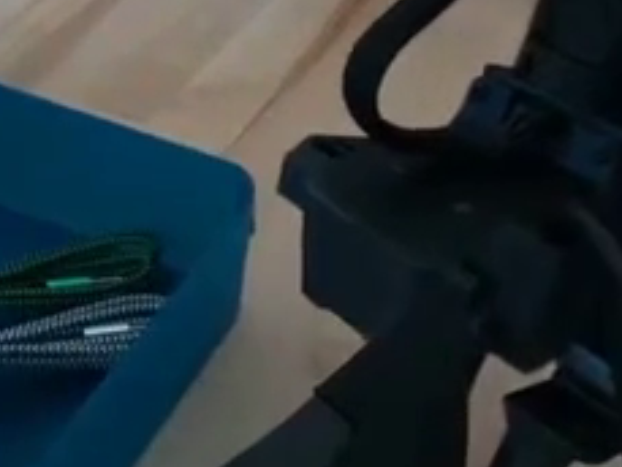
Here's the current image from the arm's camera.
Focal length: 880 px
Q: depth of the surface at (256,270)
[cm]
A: 39.7 centimetres
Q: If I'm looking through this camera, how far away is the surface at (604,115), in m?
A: 0.203 metres
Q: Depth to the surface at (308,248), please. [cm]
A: 20.7 centimetres
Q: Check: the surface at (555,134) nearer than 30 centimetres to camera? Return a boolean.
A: true
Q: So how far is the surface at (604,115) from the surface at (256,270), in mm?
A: 220 millimetres
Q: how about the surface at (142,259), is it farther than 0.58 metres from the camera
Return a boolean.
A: false
